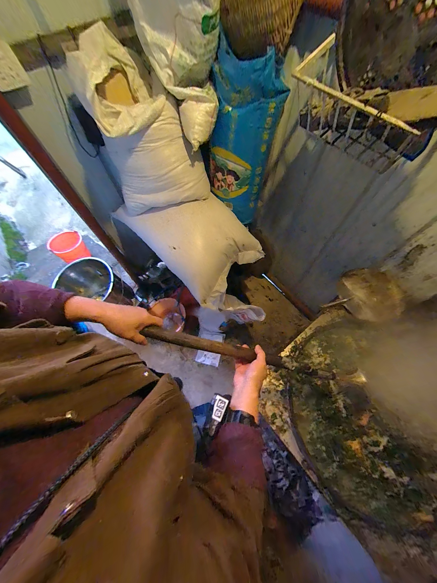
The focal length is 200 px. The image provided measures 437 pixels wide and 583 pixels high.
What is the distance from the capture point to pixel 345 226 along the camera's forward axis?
89.6 cm

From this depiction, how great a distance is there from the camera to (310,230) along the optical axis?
1.093 m

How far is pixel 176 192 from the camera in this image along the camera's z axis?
33.08 inches

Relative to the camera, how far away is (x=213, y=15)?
20.32 inches

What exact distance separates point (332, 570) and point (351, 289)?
1.080m

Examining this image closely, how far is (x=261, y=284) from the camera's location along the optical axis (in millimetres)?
1571

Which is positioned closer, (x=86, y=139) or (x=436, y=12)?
(x=436, y=12)

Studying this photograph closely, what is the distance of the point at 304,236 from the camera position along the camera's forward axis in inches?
45.21

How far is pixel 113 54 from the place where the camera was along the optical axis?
0.663 metres

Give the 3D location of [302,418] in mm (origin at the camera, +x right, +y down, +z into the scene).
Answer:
(265, 400, 629)

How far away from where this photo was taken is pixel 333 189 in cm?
83.6

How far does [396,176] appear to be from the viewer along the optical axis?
64.1cm

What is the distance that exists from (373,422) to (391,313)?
14.99 inches

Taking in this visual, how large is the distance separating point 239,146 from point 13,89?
29.01 inches

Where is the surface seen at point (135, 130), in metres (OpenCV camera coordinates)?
(-0.270, -0.524, 0.650)

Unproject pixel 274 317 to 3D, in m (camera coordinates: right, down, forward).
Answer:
(0.417, 0.190, 1.482)

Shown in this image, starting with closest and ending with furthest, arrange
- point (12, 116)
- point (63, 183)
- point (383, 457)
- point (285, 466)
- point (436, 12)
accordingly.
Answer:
point (436, 12) < point (383, 457) < point (12, 116) < point (63, 183) < point (285, 466)

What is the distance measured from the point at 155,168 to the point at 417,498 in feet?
4.303

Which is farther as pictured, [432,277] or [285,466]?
[285,466]

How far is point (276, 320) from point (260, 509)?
124.0cm

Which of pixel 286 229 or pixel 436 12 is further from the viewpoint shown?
pixel 286 229

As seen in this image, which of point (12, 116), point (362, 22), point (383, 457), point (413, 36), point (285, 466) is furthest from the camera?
point (285, 466)

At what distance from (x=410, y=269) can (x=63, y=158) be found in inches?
57.97
